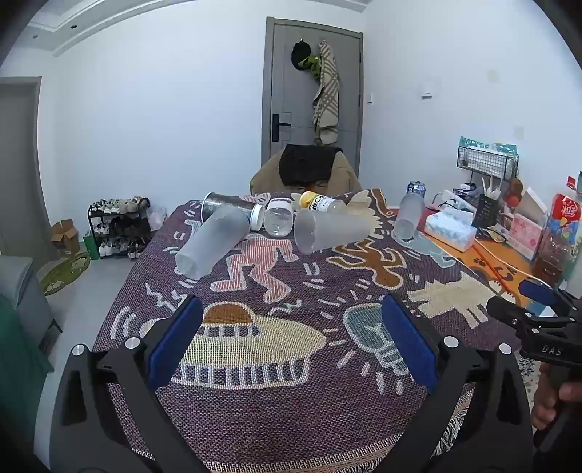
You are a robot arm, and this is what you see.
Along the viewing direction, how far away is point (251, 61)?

Approximately 55.6 inches.

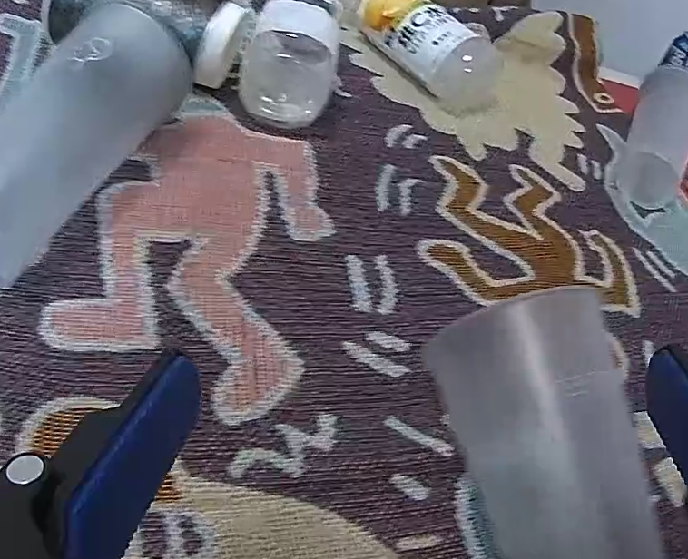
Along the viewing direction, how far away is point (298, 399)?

Approximately 9.9 inches.

